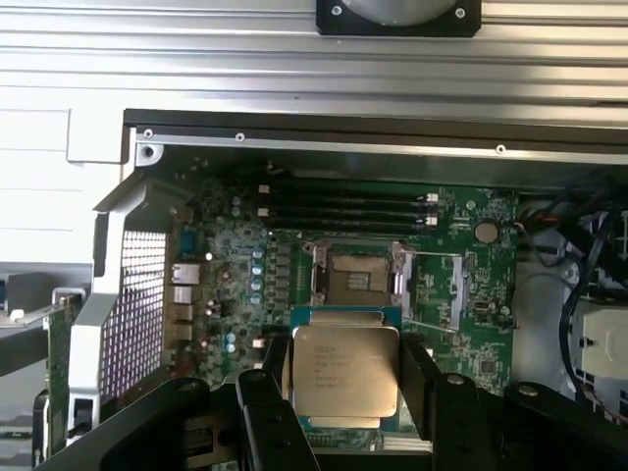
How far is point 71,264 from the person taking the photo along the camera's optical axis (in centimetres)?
38.2

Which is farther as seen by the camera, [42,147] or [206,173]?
[42,147]

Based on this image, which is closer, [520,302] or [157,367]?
[157,367]

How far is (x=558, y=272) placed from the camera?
0.364 meters

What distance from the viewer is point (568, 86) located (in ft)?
1.232

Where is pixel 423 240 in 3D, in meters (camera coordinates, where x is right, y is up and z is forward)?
(0.101, -0.001, 0.354)

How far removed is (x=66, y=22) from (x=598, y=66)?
53.9cm

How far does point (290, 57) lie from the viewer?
384mm

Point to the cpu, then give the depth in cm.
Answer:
(346, 369), 13.5 cm

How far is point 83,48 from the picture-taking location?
0.392 metres

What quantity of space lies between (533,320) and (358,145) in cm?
27.2

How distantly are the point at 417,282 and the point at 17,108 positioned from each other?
1.425 feet

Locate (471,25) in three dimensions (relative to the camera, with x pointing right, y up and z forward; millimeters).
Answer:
(155, 211, 374)

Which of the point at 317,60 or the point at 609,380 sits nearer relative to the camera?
the point at 609,380

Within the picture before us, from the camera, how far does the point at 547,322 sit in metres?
0.361

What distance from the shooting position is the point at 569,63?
1.234 ft

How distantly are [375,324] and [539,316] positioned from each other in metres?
0.297

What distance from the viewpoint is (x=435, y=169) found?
27.8cm
